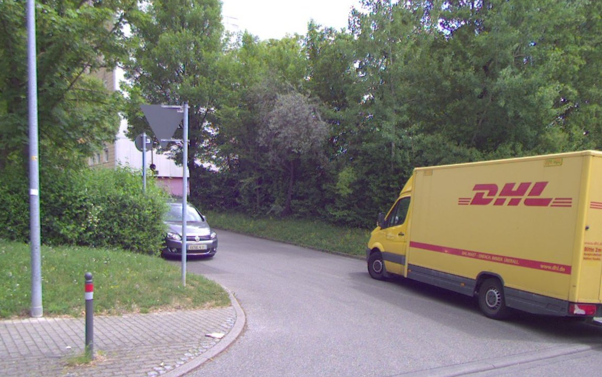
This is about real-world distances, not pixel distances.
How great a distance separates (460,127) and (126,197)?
38.6ft

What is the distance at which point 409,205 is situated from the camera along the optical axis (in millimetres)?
12017

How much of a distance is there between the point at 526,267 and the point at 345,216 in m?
11.2

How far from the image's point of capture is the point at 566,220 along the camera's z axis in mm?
7878

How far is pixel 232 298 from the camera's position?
8.67 m

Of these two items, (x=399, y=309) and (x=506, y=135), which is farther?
(x=506, y=135)

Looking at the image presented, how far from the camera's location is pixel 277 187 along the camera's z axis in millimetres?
23484

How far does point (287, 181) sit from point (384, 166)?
18.1 ft

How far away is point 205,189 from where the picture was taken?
28173mm

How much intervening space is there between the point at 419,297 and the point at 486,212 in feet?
7.24

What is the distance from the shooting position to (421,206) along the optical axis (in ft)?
37.7

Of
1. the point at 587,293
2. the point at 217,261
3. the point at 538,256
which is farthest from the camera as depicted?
the point at 217,261

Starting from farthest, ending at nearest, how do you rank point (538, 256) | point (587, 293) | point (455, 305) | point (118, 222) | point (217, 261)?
point (217, 261)
point (118, 222)
point (455, 305)
point (538, 256)
point (587, 293)

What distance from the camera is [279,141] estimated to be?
22.2 metres

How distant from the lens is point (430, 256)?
1095 centimetres

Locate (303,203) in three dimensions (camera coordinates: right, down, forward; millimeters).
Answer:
(54, 618, 22369)

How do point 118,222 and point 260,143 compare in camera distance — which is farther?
point 260,143

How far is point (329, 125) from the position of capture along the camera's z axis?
1954cm

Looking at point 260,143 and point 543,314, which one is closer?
point 543,314

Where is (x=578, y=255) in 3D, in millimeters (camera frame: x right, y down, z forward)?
(3845, 925, 7622)

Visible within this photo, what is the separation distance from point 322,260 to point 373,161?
505cm

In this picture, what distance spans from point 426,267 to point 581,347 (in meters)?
3.92

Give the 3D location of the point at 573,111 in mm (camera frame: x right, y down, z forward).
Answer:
(8535, -2277, 17635)
